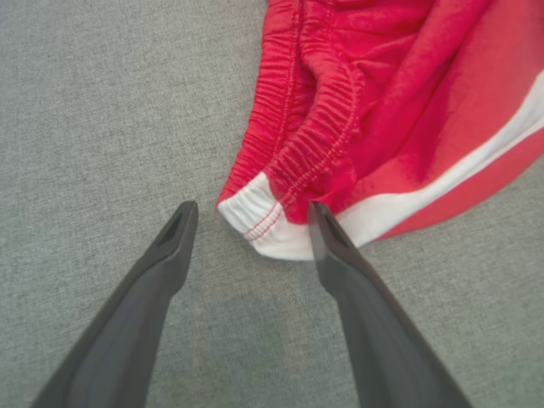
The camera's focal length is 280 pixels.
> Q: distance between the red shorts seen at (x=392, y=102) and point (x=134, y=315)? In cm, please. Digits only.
11.3
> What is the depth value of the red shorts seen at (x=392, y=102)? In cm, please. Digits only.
11.0
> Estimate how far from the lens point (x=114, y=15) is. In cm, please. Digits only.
14.3
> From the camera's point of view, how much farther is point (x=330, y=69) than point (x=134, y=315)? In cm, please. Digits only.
4.5
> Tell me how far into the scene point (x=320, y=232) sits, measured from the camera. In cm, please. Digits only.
8.8
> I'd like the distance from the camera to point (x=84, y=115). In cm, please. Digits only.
12.6
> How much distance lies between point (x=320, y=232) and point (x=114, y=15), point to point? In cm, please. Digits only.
16.6
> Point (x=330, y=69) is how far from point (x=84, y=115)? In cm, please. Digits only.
11.8
